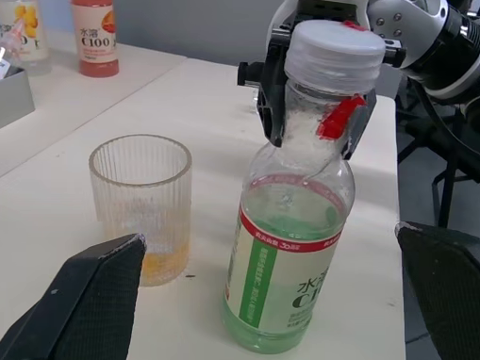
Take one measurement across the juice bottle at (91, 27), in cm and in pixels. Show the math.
Real size ~ 5.9 cm
Opposite edges: (75, 30), (115, 25)
Apparent size = sqrt((115 - 75)**2 + (30 - 25)**2) = 40 px
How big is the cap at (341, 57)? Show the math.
Real size ~ 3.6 cm
Opposite edges: (290, 47), (380, 65)
Apparent size = sqrt((380 - 290)**2 + (65 - 47)**2) = 92 px
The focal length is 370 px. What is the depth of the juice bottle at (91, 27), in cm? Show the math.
Depth = focal length * real size / apparent size = 370 * 5.9 / 40 = 54.6 cm
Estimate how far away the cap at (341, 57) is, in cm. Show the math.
Depth = focal length * real size / apparent size = 370 * 3.6 / 92 = 14.5 cm
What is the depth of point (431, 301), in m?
0.083
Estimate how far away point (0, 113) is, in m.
0.440
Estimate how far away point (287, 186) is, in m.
0.178
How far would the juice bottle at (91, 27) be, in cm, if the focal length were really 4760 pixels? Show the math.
Depth = focal length * real size / apparent size = 4760 * 5.9 / 40 = 702.1 cm
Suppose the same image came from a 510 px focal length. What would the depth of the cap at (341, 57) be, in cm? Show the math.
Depth = focal length * real size / apparent size = 510 * 3.6 / 92 = 20.0 cm
